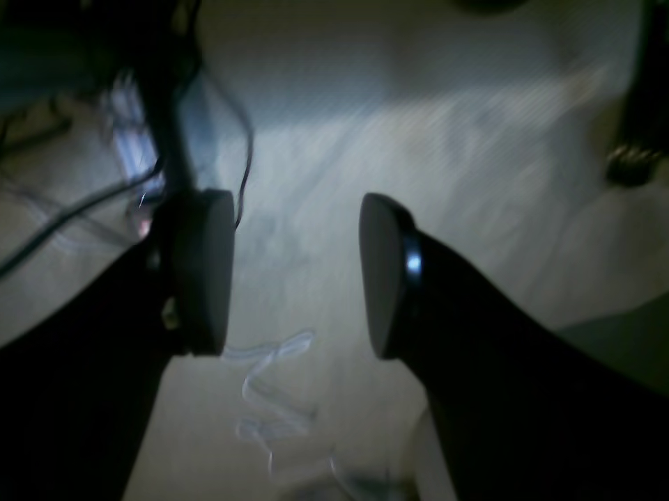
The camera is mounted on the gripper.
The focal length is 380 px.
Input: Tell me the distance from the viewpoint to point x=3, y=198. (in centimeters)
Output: 60.7cm
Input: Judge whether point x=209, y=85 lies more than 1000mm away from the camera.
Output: no
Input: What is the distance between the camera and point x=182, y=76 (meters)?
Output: 0.604m
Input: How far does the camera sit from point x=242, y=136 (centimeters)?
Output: 67.4cm
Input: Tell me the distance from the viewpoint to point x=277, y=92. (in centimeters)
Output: 65.5cm
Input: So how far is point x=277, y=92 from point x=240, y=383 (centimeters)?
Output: 66.2cm
